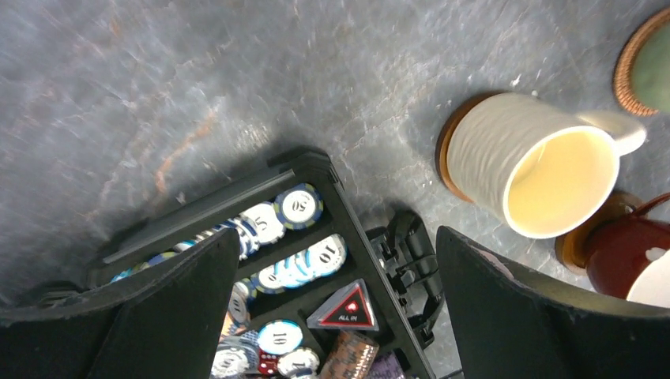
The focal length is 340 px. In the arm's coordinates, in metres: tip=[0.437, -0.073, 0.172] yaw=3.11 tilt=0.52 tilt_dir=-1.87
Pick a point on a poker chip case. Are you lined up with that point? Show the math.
Poker chip case: pixel (303, 166)
Going straight down, the gripper lands at: (313, 158)
Offset right in the picture ≈ -0.008 m
Offset up in the picture ≈ -0.004 m
Picture right, in the arm's axes = (cos(yaw), sin(yaw)) = (cos(3.11), sin(3.11)) = (-1.000, 0.032)
Picture up, in the arm's axes = (-sin(yaw), cos(yaw)) = (-0.032, -1.000)
Move = offset right * picture right + offset up * picture up = -0.008 * (-1.000, 0.032) + (-0.004) * (-0.032, -1.000) = (0.008, 0.004) m
Goal = tip + move = (0.437, -0.073) + (0.008, 0.004) = (0.445, -0.069) m
Length of the move = sqrt(0.008^2 + 0.004^2) = 0.009 m
Lined up (within 0.02 m)? 0.009 < 0.02, so yes
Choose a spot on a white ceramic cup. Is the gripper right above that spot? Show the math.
White ceramic cup: pixel (547, 193)
Going straight down, the gripper lands at: (313, 158)
Offset right in the picture ≈ 0.199 m
Offset up in the picture ≈ -0.040 m
Picture right, in the arm's axes = (cos(yaw), sin(yaw)) = (cos(3.11), sin(3.11)) = (-1.000, 0.032)
Picture up, in the arm's axes = (-sin(yaw), cos(yaw)) = (-0.032, -1.000)
Move = offset right * picture right + offset up * picture up = 0.199 * (-1.000, 0.032) + (-0.040) * (-0.032, -1.000) = (-0.198, 0.046) m
Goal = tip + move = (0.437, -0.073) + (-0.198, 0.046) = (0.239, -0.027) m
Length of the move = sqrt((-0.198)^2 + 0.046^2) = 0.203 m
Lined up (within 0.02 m)? 0.203 >= 0.02, so no
